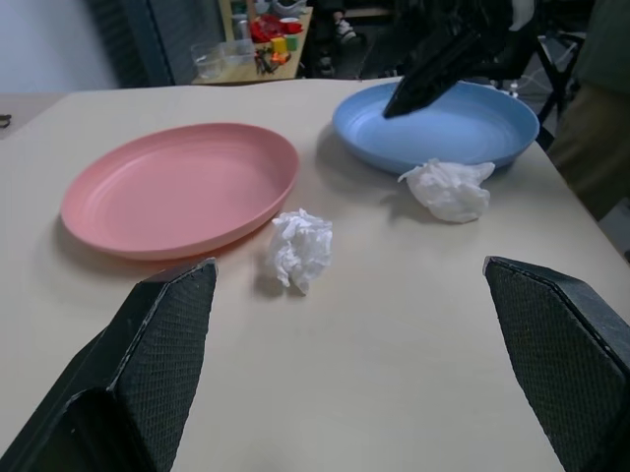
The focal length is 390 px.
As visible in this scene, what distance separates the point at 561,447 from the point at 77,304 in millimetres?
271

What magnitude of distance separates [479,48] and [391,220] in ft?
0.43

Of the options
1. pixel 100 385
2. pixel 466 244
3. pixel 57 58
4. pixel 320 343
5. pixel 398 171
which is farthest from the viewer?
pixel 57 58

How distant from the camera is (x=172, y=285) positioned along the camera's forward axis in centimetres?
7.5

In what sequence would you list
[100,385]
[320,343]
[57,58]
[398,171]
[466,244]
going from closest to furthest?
1. [100,385]
2. [320,343]
3. [466,244]
4. [398,171]
5. [57,58]

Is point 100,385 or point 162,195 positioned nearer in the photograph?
point 100,385

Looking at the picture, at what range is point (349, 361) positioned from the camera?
0.681 ft

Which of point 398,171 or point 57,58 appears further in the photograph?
point 57,58

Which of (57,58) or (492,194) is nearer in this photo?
(492,194)

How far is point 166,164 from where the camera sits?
0.38m

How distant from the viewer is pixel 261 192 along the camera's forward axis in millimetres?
328

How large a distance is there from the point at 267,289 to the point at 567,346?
7.86 inches

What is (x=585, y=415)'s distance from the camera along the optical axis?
64 millimetres

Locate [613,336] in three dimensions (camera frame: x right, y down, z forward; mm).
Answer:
(47, 16, 62)

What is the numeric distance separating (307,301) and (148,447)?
0.597 ft

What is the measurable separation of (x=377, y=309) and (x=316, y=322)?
0.04m

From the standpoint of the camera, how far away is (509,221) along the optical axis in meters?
0.29

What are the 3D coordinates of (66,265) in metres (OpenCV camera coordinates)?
(-0.183, 0.022, 0.283)

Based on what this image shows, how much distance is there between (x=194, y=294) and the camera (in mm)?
86

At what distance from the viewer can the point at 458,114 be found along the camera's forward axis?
0.42 metres

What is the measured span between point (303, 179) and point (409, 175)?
9.5 centimetres

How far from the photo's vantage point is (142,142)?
1.263 ft

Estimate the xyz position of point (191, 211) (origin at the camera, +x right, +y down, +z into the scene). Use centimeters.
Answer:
(-10.1, -1.8, 31.3)
